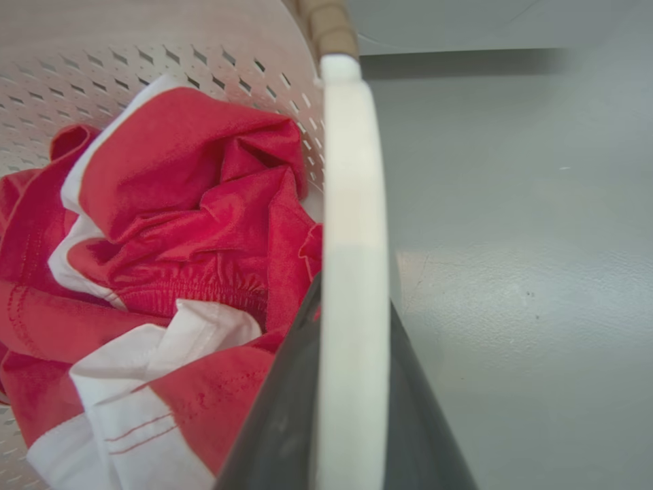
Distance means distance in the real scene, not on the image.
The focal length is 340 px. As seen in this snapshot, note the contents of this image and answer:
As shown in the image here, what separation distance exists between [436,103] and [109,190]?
7.21 inches

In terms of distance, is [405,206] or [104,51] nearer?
[104,51]

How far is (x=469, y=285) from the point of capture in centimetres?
19.0

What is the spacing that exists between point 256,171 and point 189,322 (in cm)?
7.0

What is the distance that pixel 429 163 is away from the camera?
20.8 centimetres

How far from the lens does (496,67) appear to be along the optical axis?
0.672 ft

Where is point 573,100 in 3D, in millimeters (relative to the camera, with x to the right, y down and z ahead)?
(146, -86, 189)

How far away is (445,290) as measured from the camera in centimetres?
19.1

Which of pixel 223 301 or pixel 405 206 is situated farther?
pixel 405 206

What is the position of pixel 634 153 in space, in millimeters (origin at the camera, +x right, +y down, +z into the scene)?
(174, -53, 175)

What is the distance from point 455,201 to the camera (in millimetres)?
201

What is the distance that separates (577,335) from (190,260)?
20.0 cm

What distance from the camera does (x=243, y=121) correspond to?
13.9cm

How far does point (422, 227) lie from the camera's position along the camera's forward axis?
0.665ft

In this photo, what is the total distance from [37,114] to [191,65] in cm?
9.8

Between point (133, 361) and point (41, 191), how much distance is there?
0.095 m

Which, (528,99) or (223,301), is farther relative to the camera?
(528,99)

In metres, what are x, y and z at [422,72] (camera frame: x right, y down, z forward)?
(0.062, -0.110, 0.218)

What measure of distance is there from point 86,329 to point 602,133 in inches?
10.73

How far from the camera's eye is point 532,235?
18.5cm

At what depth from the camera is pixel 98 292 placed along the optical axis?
0.138m
